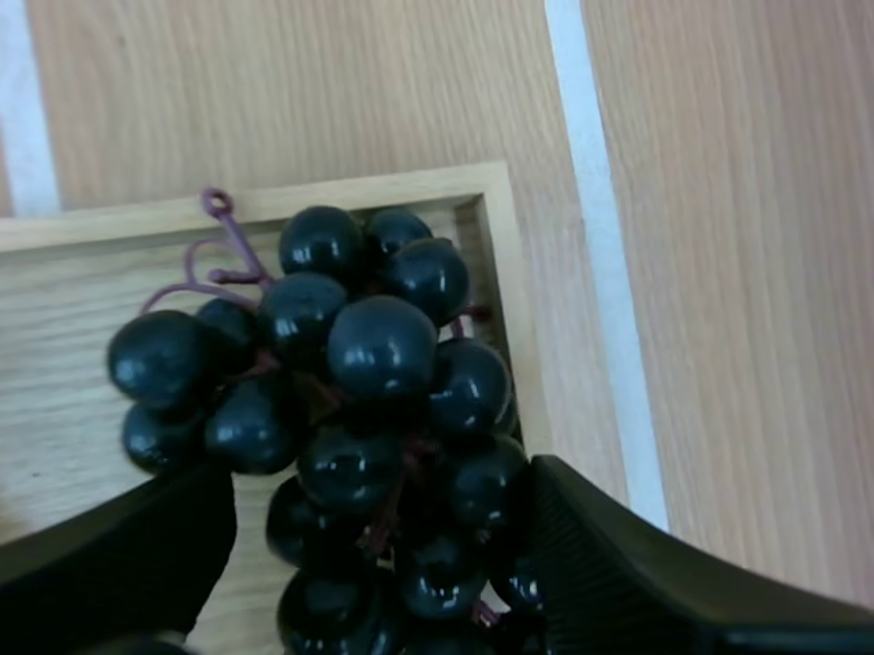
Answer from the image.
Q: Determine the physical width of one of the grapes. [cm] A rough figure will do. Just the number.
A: 2
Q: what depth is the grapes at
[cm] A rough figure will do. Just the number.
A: 9
